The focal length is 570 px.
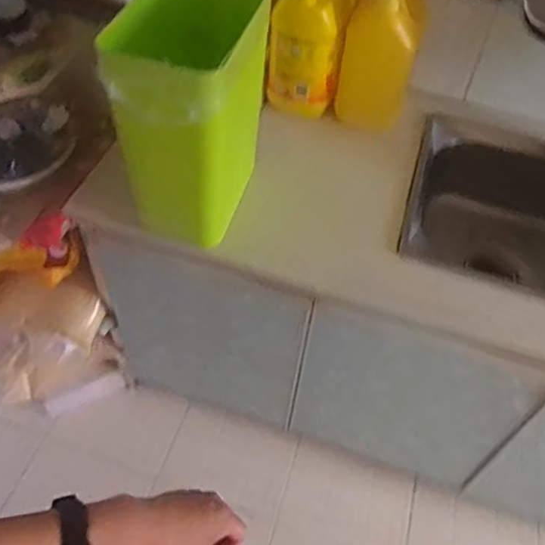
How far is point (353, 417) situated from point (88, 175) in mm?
761

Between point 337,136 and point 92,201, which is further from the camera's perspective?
point 337,136

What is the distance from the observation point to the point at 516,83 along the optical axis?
44.17 inches

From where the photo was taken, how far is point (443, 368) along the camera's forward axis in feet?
3.377

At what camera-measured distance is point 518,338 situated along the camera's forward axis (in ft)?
2.873

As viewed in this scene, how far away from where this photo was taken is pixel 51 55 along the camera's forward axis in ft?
2.658

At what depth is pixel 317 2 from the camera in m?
0.920

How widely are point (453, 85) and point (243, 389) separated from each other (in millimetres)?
820

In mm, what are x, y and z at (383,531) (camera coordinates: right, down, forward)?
(257, 576, 1420)

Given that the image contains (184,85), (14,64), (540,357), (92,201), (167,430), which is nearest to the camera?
(184,85)

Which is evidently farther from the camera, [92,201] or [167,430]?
[167,430]

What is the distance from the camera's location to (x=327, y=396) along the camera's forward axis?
127.8cm

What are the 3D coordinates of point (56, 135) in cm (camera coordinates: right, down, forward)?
(-37.4, -24.1, 98.0)

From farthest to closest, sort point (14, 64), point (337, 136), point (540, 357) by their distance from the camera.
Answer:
1. point (337, 136)
2. point (540, 357)
3. point (14, 64)

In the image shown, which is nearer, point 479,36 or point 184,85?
point 184,85

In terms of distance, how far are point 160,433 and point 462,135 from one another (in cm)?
102.4

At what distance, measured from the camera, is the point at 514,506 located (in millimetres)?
1458

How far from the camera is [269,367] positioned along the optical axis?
4.177 ft

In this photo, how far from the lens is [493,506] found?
4.685ft

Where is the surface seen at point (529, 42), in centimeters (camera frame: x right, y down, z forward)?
(50.6, -45.1, 105.2)

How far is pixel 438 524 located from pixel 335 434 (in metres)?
0.307

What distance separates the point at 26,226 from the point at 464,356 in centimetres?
77.7

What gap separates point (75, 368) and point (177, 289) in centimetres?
47.3
